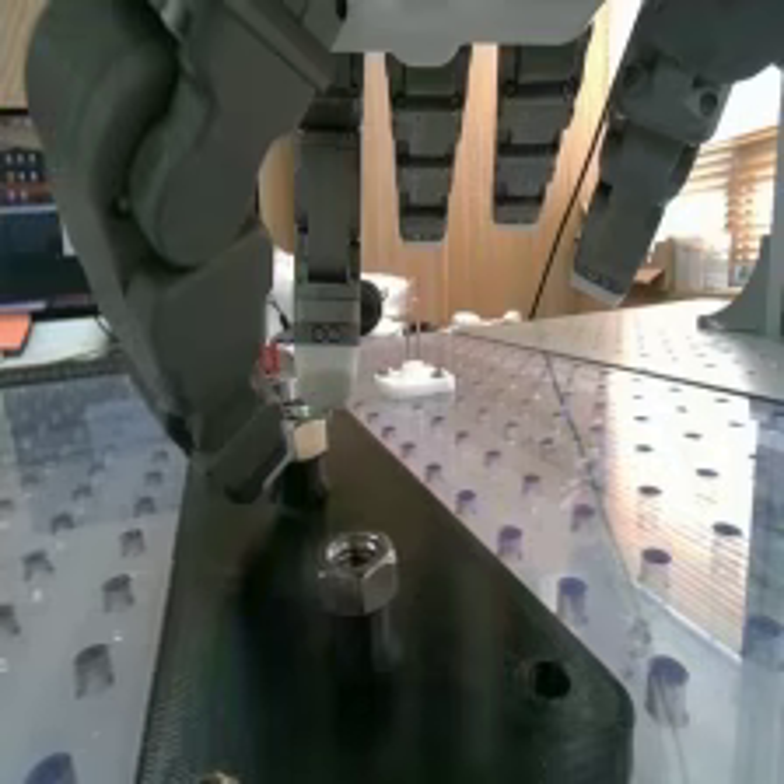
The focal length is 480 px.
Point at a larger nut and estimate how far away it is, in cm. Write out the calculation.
Location: (358, 572)
Opposite edges: (358, 533), (358, 614)
Apparent span = 614 - 533 = 81 px
Actual span ~ 1.3 cm
Distance = focal length * actual span / apparent span = 480 * 1.3 / 81 = 7.7 cm
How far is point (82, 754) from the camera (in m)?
0.077
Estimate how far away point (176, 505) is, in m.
0.163
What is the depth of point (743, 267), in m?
2.561
